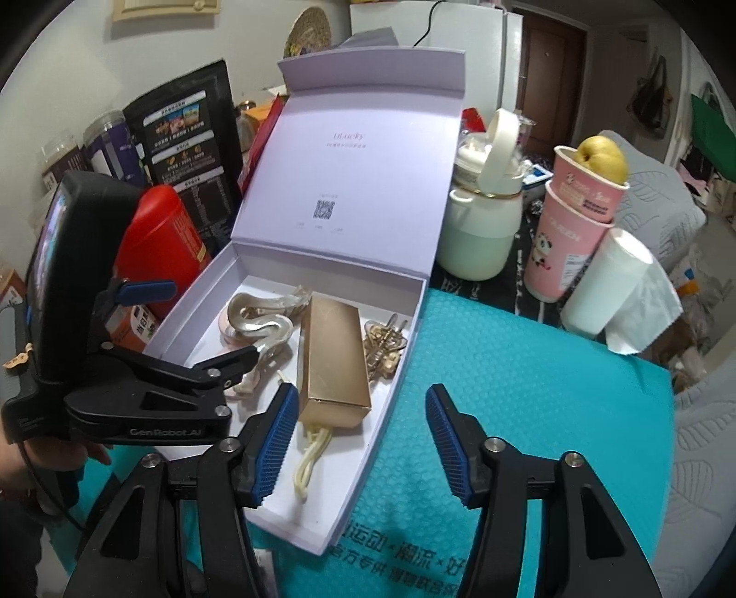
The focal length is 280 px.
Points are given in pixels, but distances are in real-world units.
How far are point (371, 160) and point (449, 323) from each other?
0.179 meters

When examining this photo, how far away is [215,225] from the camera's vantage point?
31.8 centimetres

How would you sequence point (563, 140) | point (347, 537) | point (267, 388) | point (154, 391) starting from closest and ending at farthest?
point (154, 391)
point (347, 537)
point (267, 388)
point (563, 140)

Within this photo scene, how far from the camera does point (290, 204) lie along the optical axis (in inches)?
10.63

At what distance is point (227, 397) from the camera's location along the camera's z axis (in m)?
0.236

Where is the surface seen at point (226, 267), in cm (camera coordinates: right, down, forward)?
(-15.5, -5.4, 29.5)

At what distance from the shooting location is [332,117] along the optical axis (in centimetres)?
26.5

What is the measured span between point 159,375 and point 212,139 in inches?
10.86

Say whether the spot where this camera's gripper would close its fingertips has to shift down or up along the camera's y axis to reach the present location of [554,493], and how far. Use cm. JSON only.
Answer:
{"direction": "down", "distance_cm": 1.8}

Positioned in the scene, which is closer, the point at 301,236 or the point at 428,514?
the point at 428,514

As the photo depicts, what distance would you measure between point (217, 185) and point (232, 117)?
0.286 ft

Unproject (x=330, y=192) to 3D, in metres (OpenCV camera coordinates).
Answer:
(-0.031, -0.119, 0.258)

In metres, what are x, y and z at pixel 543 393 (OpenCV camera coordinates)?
(0.170, 0.074, 0.219)

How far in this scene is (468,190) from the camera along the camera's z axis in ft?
0.778

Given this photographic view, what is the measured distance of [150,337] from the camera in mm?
249

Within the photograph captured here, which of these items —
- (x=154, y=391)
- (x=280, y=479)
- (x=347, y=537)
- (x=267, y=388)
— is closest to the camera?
(x=154, y=391)

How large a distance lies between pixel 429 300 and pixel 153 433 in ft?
0.874

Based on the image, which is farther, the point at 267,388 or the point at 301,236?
the point at 301,236

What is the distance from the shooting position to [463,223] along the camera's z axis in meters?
0.256

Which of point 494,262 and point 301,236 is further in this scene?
point 494,262

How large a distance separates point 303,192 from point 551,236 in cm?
26.3

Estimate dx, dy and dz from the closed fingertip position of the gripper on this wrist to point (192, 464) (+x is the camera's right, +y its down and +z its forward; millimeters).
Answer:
(-55, 11, -61)

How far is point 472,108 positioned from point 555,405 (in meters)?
0.638

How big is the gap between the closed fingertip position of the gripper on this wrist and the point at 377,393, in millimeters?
110

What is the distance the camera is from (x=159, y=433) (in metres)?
0.096

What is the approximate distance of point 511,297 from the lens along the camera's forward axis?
0.307 meters

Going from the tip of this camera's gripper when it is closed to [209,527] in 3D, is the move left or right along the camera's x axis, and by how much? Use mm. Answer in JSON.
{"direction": "left", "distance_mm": 36}
